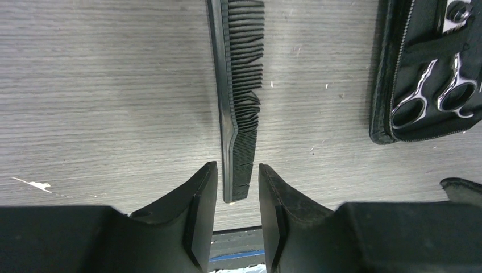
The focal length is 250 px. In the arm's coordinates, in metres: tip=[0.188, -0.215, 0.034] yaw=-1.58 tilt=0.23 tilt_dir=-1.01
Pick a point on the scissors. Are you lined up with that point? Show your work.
Scissors: pixel (449, 104)
Going straight down, the gripper lands at: (230, 144)
Gap right in the picture ≈ 0.149 m
Gap up in the picture ≈ 0.019 m
Picture right, in the arm's axes = (cos(yaw), sin(yaw)) = (cos(-1.58), sin(-1.58)) = (-0.009, -1.000)
Picture up, in the arm's axes = (-sin(yaw), cos(yaw)) = (1.000, -0.009)
Move = gap right * picture right + gap up * picture up = 0.149 * (-0.009, -1.000) + 0.019 * (1.000, -0.009) = (0.018, -0.149) m
New position = tip + move = (0.188, -0.215) + (0.018, -0.149) = (0.206, -0.364) m
Length of the move = sqrt(0.018^2 + (-0.149)^2) = 0.150 m
Lined up (within 0.02 m)? 0.150 >= 0.02, so no
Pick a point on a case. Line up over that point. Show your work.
Case: pixel (431, 48)
Going straight down, the gripper lands at: (230, 144)
Gap right in the picture ≈ 0.105 m
Gap up in the picture ≈ 0.063 m
Picture right, in the arm's axes = (cos(yaw), sin(yaw)) = (cos(-1.58), sin(-1.58)) = (-0.009, -1.000)
Picture up, in the arm's axes = (-sin(yaw), cos(yaw)) = (1.000, -0.009)
Move = gap right * picture right + gap up * picture up = 0.105 * (-0.009, -1.000) + 0.063 * (1.000, -0.009) = (0.062, -0.106) m
New position = tip + move = (0.188, -0.215) + (0.062, -0.106) = (0.250, -0.321) m
Length of the move = sqrt(0.062^2 + (-0.106)^2) = 0.123 m
Lined up to begin with (within 0.02 m)? 0.123 >= 0.02, so no
